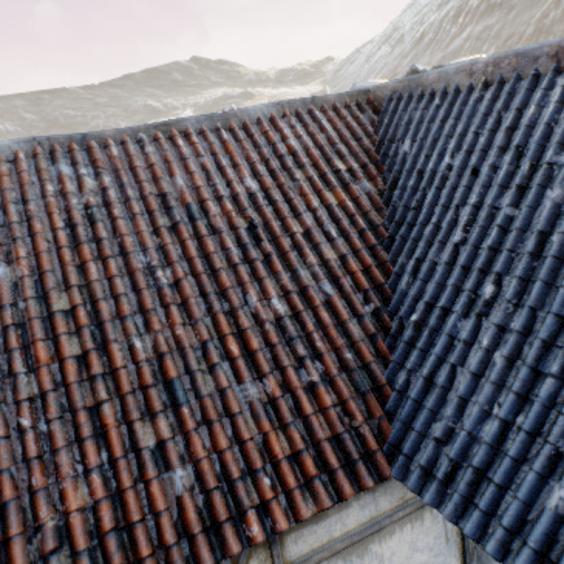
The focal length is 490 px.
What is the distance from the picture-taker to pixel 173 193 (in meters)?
5.15

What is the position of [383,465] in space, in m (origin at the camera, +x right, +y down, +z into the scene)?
(0.78, 1.42, 4.06)

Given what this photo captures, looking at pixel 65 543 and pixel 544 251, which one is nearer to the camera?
pixel 65 543

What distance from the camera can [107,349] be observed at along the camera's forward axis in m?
4.08

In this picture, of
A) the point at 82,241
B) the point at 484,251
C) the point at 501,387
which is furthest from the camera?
the point at 82,241

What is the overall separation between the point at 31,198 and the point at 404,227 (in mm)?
3761

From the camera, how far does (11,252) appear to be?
14.4 ft

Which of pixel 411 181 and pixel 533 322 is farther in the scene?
pixel 411 181

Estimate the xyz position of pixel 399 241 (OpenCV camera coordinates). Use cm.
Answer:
(119, -44, 517)

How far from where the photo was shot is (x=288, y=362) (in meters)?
4.35

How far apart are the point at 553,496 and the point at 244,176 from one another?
392cm

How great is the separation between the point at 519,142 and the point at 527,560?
3151 mm

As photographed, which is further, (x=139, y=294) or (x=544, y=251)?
(x=139, y=294)

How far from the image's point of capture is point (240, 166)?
5.51m

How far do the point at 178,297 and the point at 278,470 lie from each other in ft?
5.59

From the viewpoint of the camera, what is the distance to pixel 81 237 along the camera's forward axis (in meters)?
4.55

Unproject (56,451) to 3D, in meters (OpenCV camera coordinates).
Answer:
(-1.65, 1.22, 3.59)

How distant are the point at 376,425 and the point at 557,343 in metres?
1.52

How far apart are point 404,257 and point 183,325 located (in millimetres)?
2274

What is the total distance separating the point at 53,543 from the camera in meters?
3.31

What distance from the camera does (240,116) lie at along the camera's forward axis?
19.5 ft

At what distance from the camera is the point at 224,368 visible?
167 inches

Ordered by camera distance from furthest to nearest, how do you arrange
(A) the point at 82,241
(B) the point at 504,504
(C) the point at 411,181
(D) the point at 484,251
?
(C) the point at 411,181, (A) the point at 82,241, (D) the point at 484,251, (B) the point at 504,504
